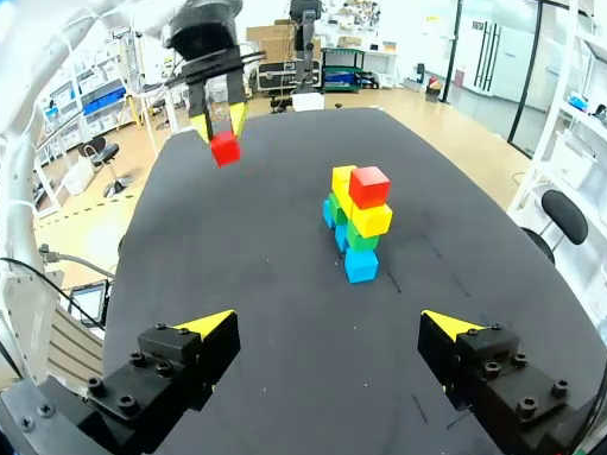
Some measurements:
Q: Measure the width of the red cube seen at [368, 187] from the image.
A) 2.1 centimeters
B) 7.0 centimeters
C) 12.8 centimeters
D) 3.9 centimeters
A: D) 3.9 centimeters
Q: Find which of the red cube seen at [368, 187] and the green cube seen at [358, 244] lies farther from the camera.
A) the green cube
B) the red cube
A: A) the green cube
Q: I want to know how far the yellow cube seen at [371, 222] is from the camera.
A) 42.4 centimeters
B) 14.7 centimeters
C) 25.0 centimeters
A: C) 25.0 centimeters
